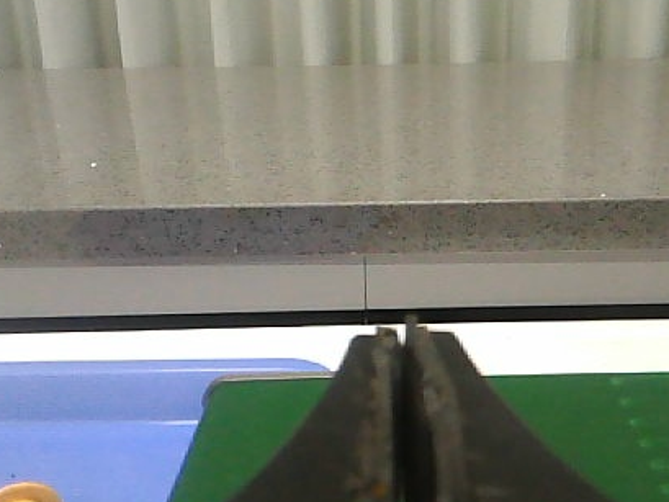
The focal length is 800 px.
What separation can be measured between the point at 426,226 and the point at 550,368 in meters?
0.13

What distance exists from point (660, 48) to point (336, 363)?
0.71 metres

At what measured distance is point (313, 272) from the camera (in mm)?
590

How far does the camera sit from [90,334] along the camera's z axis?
0.61 metres

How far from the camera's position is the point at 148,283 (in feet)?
1.98

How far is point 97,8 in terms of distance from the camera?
1.08 metres

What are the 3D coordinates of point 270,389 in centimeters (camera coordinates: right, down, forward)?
(-3.0, 6.6, 39.3)

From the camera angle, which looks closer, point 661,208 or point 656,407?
point 656,407

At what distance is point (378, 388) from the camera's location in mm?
103

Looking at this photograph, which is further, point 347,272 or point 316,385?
point 347,272

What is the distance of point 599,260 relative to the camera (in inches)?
22.41

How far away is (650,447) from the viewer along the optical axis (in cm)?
34.0

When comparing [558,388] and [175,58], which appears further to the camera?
[175,58]

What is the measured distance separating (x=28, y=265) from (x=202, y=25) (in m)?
0.57

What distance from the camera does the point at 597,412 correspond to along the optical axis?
0.36 meters

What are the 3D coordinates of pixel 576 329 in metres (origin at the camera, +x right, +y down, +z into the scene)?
(0.172, 0.056, 0.564)

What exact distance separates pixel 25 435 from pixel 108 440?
51 millimetres
